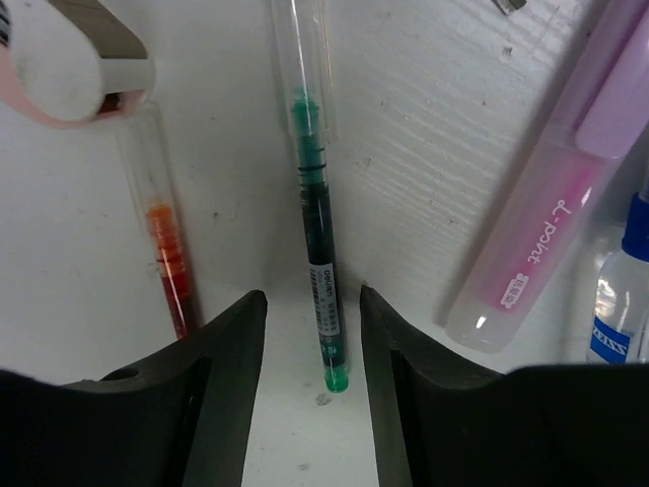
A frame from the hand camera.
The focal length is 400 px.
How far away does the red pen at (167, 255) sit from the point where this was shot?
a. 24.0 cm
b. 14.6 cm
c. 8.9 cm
b. 14.6 cm
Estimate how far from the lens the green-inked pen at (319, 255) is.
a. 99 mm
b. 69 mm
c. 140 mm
c. 140 mm
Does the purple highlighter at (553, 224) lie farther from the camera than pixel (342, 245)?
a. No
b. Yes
a. No
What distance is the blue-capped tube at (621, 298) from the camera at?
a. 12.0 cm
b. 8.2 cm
a. 12.0 cm
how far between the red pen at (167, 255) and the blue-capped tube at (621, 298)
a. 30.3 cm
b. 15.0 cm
b. 15.0 cm
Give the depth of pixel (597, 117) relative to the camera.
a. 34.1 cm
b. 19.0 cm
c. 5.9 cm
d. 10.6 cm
d. 10.6 cm
